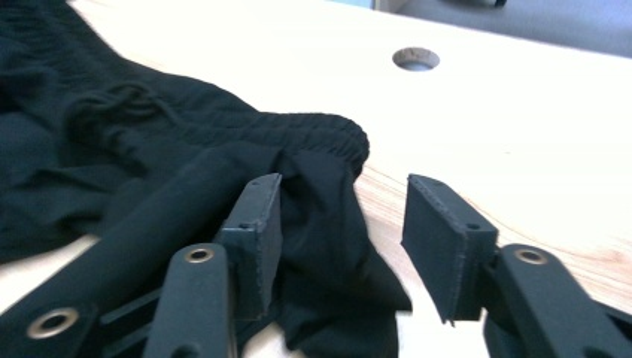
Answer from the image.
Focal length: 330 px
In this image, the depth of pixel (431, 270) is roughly 8.5 cm.
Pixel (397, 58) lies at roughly 34.7 cm from the camera.
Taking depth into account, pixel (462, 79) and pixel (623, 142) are 13.5 cm apart.
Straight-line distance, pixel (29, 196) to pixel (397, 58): 33.8 cm.
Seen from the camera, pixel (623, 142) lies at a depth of 25.2 cm.
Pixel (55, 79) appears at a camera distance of 23.3 cm.
